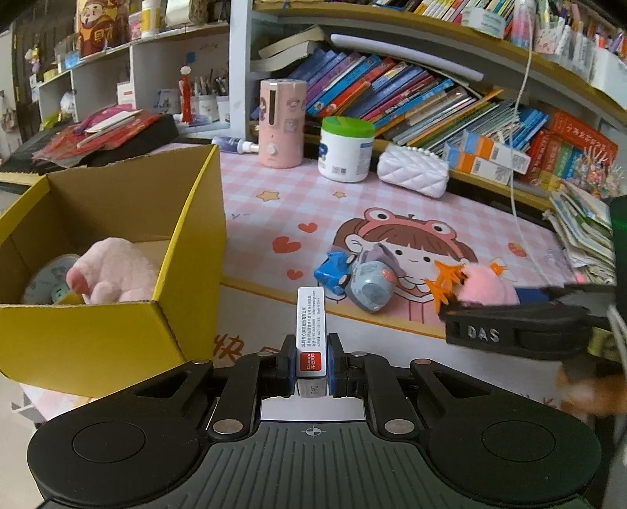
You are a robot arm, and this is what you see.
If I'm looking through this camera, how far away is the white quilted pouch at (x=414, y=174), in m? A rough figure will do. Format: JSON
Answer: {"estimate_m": 0.47}
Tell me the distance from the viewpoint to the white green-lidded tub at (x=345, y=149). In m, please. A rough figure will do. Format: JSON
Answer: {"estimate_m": 0.46}
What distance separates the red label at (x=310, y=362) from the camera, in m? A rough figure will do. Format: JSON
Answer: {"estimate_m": 0.12}
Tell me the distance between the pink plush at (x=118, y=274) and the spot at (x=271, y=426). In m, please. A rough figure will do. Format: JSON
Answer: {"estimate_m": 0.20}
